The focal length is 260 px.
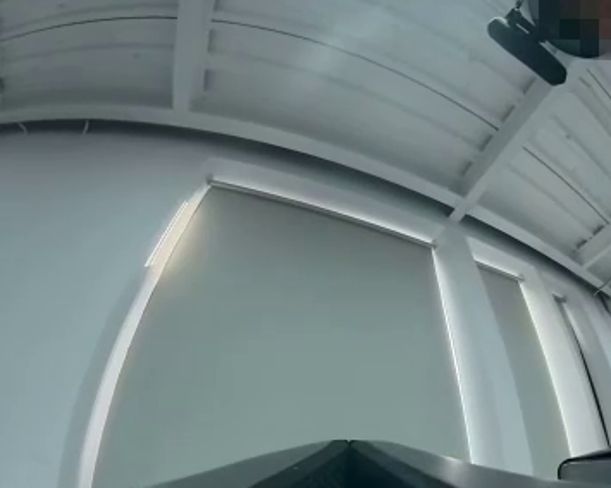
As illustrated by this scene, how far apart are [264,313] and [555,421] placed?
79.39 inches

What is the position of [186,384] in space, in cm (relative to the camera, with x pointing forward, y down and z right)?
(83.0, 47.8, -45.1)

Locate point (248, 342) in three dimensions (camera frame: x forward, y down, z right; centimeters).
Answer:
(100.0, 38.8, -24.0)

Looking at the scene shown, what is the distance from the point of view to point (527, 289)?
1.76 metres

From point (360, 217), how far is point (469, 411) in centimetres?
134.3

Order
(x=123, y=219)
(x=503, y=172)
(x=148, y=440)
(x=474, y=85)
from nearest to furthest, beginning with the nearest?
(x=148, y=440)
(x=123, y=219)
(x=474, y=85)
(x=503, y=172)

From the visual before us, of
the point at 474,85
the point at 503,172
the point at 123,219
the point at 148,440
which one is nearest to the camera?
the point at 148,440

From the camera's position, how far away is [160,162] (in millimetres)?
1460

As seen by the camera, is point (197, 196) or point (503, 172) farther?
point (503, 172)

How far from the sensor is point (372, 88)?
149.6 cm

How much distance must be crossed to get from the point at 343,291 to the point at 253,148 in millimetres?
1101

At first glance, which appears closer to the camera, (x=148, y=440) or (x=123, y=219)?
(x=148, y=440)

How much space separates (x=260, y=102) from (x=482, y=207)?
5.484 feet

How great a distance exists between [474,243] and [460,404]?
1246mm

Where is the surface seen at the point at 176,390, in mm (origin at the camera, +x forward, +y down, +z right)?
(804, 492, -484)

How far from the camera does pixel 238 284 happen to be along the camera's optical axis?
119.4 centimetres

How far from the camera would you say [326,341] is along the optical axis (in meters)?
1.08

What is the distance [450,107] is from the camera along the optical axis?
1477 mm

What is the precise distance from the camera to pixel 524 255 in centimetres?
186.4

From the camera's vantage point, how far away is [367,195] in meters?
1.68

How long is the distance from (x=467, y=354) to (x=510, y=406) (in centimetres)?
35.5

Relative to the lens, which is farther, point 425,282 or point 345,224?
point 345,224

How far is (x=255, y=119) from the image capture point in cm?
170.3
